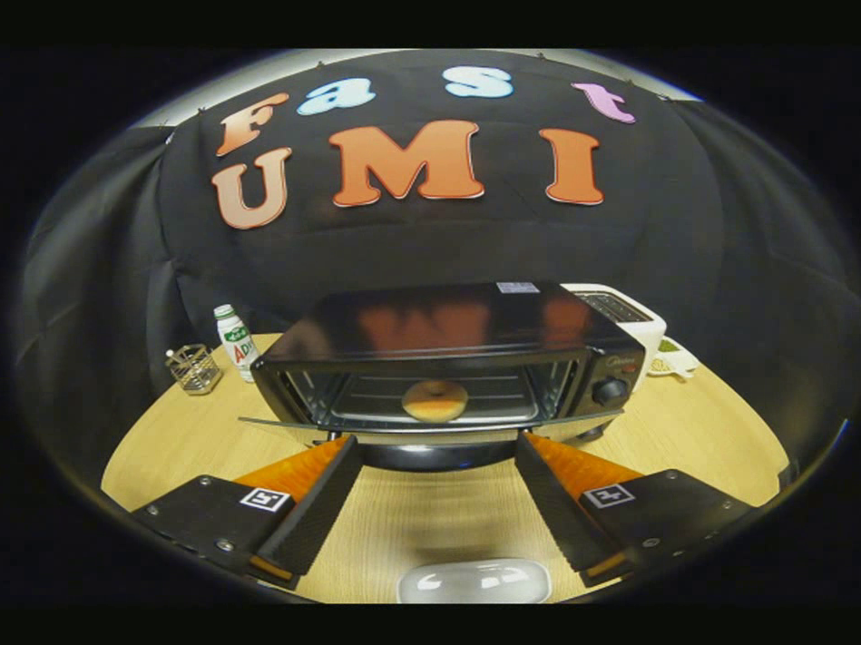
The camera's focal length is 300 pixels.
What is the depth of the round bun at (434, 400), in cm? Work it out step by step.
True span ≈ 7.3 cm
Edge pixels: (403, 397), (466, 404)
Span in pixels = √((466 - 403)² + (404 - 397)²) = 63 px
Distance from the camera = focal length · true span / span in pixels = 300 · 7.3 / 63 = 34.8 cm
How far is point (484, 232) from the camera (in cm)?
70.3
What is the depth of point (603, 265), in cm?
71.6
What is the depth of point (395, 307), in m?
0.347
